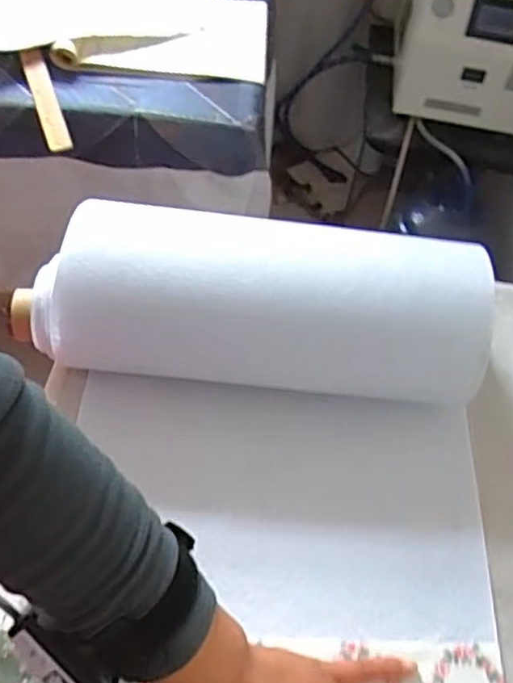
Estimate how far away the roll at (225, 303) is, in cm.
51.5
